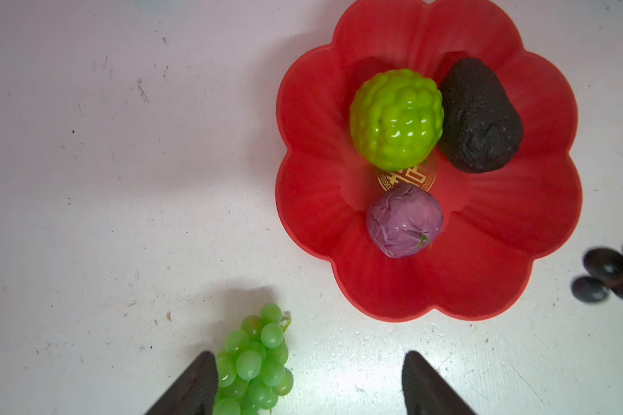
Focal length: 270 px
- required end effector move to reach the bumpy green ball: right: 6.7 cm; up: 6.3 cm; forward: 15.3 cm
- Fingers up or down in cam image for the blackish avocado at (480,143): up
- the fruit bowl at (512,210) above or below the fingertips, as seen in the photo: above
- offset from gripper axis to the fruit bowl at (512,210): right: 18.9 cm; down: 2.0 cm
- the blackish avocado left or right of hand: right
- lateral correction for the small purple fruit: right
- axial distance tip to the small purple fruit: 12.2 cm
